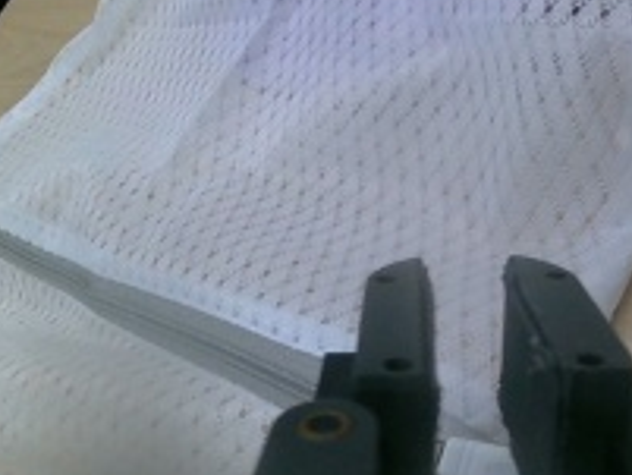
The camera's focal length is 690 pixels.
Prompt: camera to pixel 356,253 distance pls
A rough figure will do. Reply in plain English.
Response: Estimated at 193 mm.

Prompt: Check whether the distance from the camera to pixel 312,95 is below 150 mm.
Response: No

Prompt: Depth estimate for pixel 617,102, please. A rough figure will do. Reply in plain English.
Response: The depth is 153 mm.

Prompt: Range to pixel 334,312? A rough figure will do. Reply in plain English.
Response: 181 mm or so.

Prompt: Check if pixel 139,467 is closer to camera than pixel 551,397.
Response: No

